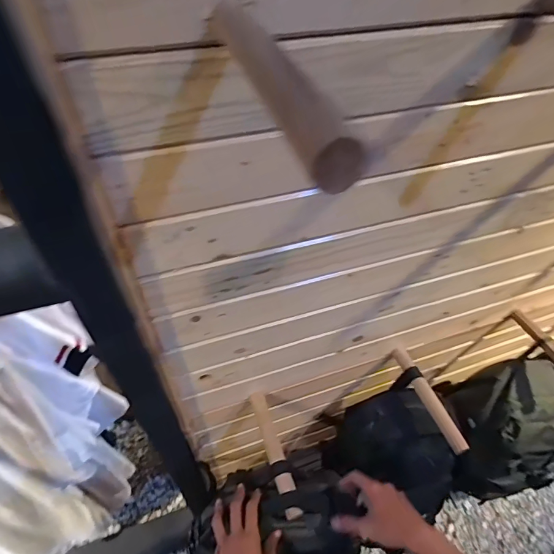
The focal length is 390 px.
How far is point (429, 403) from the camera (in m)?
0.70
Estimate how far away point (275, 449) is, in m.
0.64
